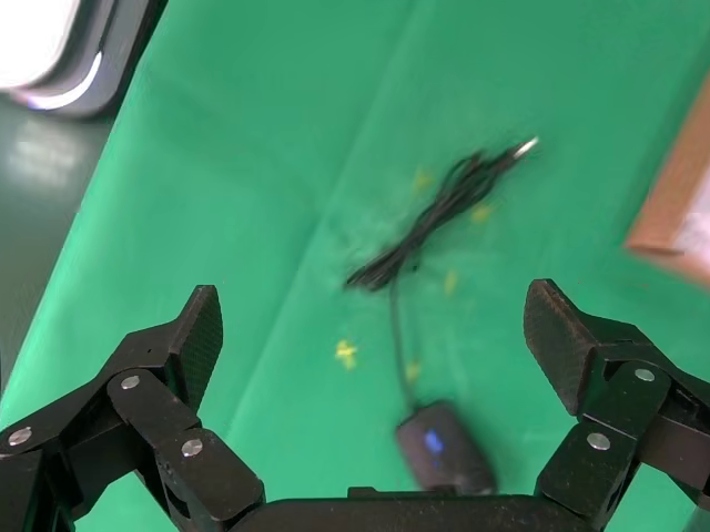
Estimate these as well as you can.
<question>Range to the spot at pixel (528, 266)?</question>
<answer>The camera is 37.7cm from the spot at pixel (528, 266).</answer>
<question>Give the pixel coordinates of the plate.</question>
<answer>I don't see any plate in this image.</answer>
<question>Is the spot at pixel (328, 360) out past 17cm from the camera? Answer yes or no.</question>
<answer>Yes.</answer>
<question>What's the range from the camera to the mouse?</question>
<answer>I'd say 37.3cm.</answer>
